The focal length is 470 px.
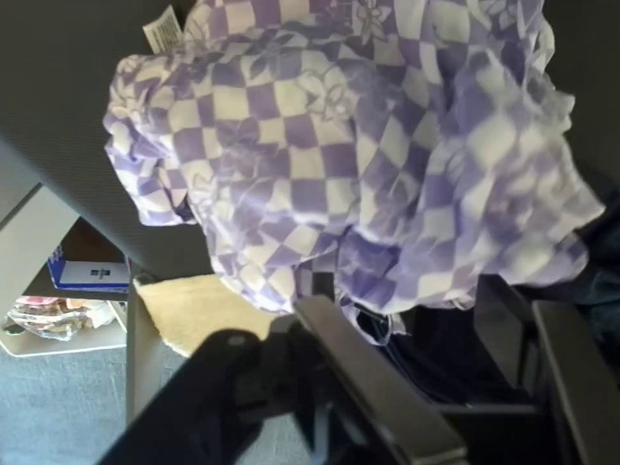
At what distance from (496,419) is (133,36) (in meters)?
0.293

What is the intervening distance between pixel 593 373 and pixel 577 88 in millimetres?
229

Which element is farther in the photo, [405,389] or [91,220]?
[91,220]

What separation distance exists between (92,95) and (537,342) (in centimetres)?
30.7

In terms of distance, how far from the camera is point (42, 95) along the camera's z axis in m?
0.321

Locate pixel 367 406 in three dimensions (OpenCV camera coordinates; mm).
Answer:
(10, 31, 85)

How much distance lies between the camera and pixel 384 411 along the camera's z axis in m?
0.083

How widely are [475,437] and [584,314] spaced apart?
313 millimetres

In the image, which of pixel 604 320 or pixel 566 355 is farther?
pixel 604 320

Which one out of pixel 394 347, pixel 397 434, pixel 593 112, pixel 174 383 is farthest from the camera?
pixel 394 347

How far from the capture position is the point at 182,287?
407mm

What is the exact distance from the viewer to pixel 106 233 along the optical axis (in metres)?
0.389

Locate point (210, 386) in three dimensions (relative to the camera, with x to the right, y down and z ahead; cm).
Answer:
(-2.0, 3.1, 9.4)

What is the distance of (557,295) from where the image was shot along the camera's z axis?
0.327m

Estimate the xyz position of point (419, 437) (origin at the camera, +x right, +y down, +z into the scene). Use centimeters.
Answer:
(1.7, 3.2, 7.4)

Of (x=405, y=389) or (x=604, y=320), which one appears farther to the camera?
(x=604, y=320)

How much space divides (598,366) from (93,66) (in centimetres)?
31.7

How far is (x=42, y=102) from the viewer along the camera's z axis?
1.062ft

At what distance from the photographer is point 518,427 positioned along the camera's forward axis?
0.089m

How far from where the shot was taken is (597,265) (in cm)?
32.2

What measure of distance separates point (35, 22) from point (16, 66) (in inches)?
1.37

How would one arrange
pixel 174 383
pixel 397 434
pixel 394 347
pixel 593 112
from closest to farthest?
pixel 397 434 < pixel 174 383 < pixel 593 112 < pixel 394 347

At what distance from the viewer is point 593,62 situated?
0.855 feet
